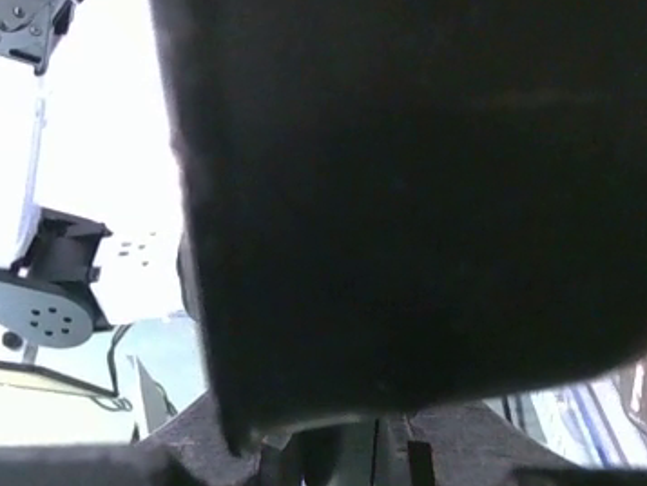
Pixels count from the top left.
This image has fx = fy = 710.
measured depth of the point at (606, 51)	1.8 inches
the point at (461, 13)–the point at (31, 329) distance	22.6 inches
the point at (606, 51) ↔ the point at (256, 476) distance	2.0 inches
